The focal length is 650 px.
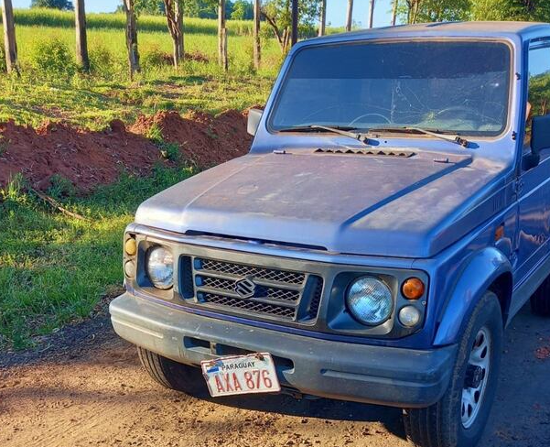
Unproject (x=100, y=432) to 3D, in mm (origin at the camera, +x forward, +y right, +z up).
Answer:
(3335, -892, -1068)

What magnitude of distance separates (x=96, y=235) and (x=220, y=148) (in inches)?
184

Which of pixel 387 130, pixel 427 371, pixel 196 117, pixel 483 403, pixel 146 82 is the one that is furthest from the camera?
pixel 146 82

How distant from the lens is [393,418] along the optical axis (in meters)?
3.49

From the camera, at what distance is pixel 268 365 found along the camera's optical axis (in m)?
2.73

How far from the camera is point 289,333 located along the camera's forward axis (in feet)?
9.02

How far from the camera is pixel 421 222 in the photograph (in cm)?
268

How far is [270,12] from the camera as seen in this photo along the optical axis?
2519 cm

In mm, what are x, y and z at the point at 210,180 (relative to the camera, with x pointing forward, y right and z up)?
(3506, -350, 230)

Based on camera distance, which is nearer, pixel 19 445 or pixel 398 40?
pixel 19 445

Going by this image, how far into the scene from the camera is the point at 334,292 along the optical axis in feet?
8.70

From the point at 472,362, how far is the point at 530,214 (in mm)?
1163

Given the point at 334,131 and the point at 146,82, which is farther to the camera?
the point at 146,82

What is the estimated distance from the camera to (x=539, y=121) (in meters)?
3.40

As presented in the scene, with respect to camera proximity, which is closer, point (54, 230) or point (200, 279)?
point (200, 279)

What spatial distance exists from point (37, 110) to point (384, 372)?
32.9 feet

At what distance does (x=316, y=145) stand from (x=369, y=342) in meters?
1.62

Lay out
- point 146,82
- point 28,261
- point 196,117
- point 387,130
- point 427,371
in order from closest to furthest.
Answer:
point 427,371
point 387,130
point 28,261
point 196,117
point 146,82

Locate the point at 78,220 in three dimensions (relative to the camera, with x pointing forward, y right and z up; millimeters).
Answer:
(6815, -2057, 34)

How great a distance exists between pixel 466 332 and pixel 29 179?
237 inches

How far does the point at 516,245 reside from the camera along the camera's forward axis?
11.7ft

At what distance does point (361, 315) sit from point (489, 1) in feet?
77.0

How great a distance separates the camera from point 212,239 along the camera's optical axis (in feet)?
9.48
